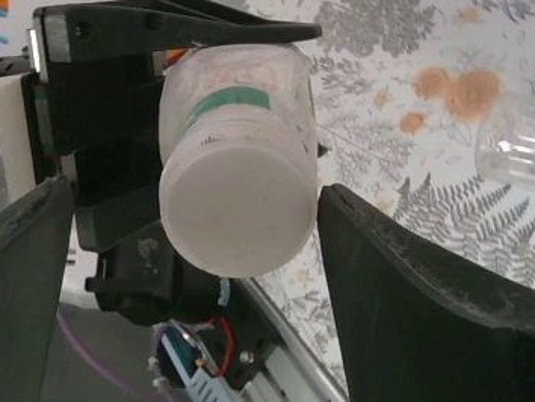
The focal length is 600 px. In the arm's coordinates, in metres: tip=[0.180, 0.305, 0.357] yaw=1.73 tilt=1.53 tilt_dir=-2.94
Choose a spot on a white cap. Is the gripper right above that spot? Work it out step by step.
White cap: pixel (238, 185)
Where the gripper would land: (192, 191)
Error right in the picture: about 0.012 m
Error up in the picture: about -0.002 m
Picture right, in the arm's axes = (cos(yaw), sin(yaw)) = (cos(1.73), sin(1.73)) = (-0.159, 0.987)
Picture up, in the arm's axes = (-sin(yaw), cos(yaw)) = (-0.987, -0.159)
Move = error right * picture right + error up * picture up = 0.012 * (-0.159, 0.987) + (-0.002) * (-0.987, -0.159) = (0.000, 0.012) m
New position = tip + move = (0.180, 0.305) + (0.000, 0.012) = (0.180, 0.317) m
Length of the move = sqrt(0.000^2 + 0.012^2) = 0.012 m
Lined up (within 0.02 m)? 0.012 < 0.02, so yes
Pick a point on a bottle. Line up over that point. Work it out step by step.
Bottle: pixel (238, 126)
Where the gripper would land: (192, 191)
Error right in the picture: about 0.016 m
Error up in the picture: about 0.012 m
Picture right, in the arm's axes = (cos(yaw), sin(yaw)) = (cos(1.73), sin(1.73)) = (-0.159, 0.987)
Picture up, in the arm's axes = (-sin(yaw), cos(yaw)) = (-0.987, -0.159)
Move = error right * picture right + error up * picture up = 0.016 * (-0.159, 0.987) + 0.012 * (-0.987, -0.159) = (-0.014, 0.014) m
New position = tip + move = (0.180, 0.305) + (-0.014, 0.014) = (0.166, 0.319) m
Length of the move = sqrt((-0.014)^2 + 0.014^2) = 0.01980 m
Lined up before moving (within 0.02 m)? 0.01980 < 0.02, so yes
